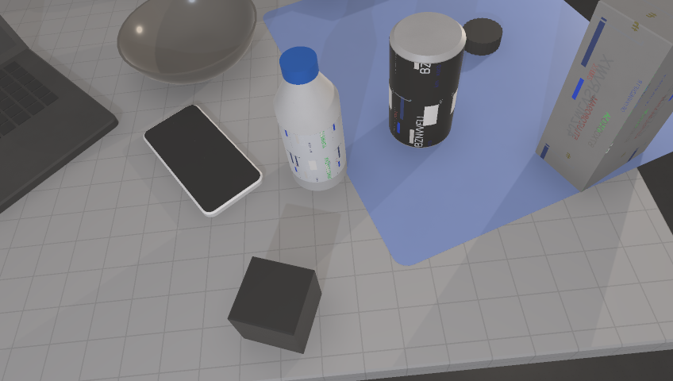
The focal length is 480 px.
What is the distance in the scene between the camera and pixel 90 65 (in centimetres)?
61.8

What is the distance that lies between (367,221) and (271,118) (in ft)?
0.57

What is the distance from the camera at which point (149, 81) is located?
0.59m

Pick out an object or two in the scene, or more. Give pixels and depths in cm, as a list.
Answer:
- bottle (309, 121): 39.4 cm
- block (276, 304): 36.1 cm
- cap (482, 36): 55.6 cm
- bowl (186, 38): 62.4 cm

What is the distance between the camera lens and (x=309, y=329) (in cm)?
39.7

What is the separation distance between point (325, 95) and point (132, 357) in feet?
0.90

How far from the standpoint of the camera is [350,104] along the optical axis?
21.27 inches

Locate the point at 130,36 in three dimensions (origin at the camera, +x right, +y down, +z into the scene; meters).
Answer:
(-0.253, -0.189, 0.584)

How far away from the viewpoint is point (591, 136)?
405 millimetres

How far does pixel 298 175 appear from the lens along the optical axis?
46.7 centimetres

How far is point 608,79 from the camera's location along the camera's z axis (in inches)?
14.26

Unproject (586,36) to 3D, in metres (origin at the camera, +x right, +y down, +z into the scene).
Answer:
(0.189, -0.116, 0.361)

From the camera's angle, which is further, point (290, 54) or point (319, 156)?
point (319, 156)

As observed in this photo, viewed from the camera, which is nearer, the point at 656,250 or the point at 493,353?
the point at 493,353

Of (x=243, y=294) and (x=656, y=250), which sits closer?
(x=243, y=294)

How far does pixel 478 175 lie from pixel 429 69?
0.13 meters

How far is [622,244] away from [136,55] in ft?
1.84

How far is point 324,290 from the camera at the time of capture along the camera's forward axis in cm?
42.0
